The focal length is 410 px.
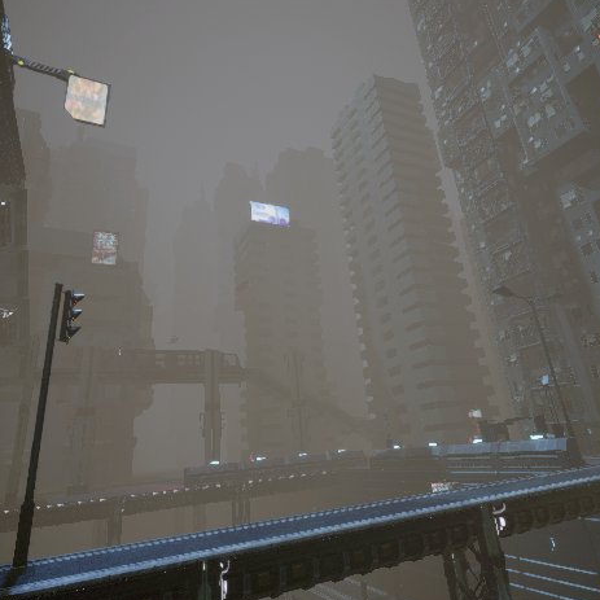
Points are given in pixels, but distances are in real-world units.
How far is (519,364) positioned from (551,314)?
25.2 feet

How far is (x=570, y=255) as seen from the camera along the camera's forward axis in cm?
4421

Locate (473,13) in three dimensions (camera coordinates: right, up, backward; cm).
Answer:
(2517, 4156, -5831)

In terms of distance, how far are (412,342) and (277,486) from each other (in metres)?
29.2

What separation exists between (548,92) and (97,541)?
259 feet

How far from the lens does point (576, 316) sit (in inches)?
1709

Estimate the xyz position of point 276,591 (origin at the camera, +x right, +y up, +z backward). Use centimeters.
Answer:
(-82, -1032, -1518)

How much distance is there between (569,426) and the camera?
3251 cm

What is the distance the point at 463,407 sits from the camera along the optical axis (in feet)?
200

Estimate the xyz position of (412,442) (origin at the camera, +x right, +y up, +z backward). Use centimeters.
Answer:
(1707, -2137, -6352)

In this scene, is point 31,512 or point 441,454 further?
point 441,454

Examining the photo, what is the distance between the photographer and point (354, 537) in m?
16.6

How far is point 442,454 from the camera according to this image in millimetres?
40519

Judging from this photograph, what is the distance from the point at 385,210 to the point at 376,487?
45475 mm

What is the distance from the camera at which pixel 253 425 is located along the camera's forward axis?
81.0m

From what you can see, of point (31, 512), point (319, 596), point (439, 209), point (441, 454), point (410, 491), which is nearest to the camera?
point (31, 512)

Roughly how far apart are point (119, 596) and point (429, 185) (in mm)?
77796

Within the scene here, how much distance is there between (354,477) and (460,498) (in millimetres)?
33441

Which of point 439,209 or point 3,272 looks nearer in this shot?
point 3,272

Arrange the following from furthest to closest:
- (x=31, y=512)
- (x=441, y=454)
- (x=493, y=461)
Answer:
1. (x=441, y=454)
2. (x=493, y=461)
3. (x=31, y=512)

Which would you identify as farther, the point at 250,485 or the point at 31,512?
the point at 250,485

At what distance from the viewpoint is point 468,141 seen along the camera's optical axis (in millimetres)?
54250

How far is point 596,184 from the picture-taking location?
42.3m
